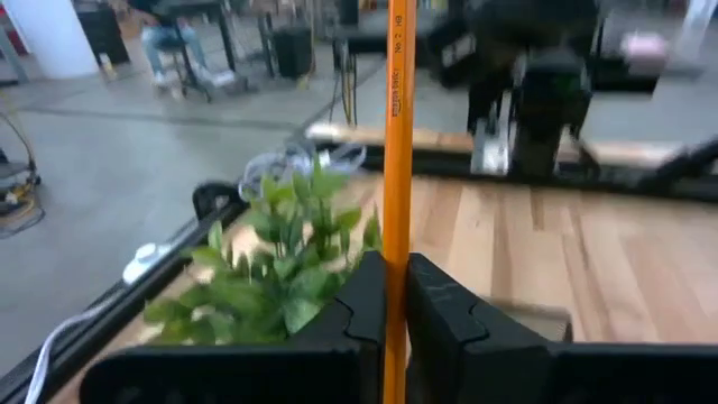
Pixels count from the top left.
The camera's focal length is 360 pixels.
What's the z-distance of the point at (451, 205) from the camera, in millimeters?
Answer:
473 mm
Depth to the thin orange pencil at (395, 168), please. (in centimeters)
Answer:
9.5 cm
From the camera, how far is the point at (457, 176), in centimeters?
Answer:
52.4 cm
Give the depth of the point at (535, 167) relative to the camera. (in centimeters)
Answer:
47.0 cm
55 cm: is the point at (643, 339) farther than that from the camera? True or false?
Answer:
false
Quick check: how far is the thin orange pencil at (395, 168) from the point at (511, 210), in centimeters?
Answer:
40.1 cm
